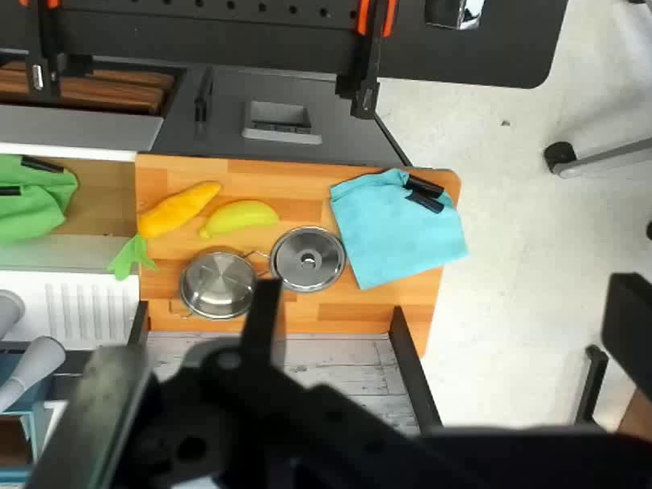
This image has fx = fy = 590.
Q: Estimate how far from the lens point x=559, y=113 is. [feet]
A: 4.1ft.
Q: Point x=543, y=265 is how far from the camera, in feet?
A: Roughly 4.6ft from the viewpoint.
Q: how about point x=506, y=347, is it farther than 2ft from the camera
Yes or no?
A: yes
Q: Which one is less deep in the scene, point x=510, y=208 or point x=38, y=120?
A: Point x=38, y=120 is the nearer one.
